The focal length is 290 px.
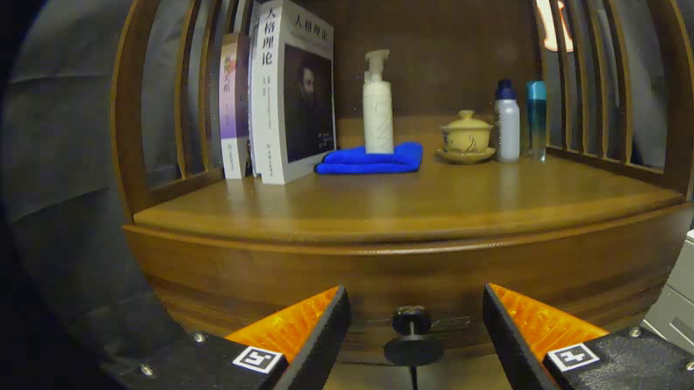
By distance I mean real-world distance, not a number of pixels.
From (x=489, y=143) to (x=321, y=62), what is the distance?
298 mm

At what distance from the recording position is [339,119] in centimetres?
50.7

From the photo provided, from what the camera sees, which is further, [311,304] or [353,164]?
[353,164]

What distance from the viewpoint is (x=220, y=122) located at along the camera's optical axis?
1.208 ft

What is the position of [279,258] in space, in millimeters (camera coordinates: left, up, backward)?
(47, -49, -189)

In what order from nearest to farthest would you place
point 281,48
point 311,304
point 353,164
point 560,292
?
1. point 311,304
2. point 560,292
3. point 281,48
4. point 353,164

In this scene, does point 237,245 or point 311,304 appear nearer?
point 311,304

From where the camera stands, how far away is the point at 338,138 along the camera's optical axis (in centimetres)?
51.7

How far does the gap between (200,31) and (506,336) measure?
458mm

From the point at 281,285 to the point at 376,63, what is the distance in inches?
14.14

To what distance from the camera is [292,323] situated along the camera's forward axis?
0.116 meters

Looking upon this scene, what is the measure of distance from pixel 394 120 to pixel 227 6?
14.80 inches

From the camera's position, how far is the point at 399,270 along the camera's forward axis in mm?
174

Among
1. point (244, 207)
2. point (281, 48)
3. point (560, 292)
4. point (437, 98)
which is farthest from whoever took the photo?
point (437, 98)

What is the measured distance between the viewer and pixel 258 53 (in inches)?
11.87

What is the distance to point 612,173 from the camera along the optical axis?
9.32 inches

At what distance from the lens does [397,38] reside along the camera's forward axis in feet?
1.458

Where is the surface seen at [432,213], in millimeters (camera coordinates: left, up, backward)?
(-63, -17, -209)

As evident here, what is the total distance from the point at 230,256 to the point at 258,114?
0.686ft

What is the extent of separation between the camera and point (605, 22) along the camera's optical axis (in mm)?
184

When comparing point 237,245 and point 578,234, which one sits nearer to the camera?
point 578,234

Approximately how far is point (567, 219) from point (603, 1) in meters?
0.332

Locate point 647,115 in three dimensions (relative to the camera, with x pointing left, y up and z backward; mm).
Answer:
(-990, 287, -526)
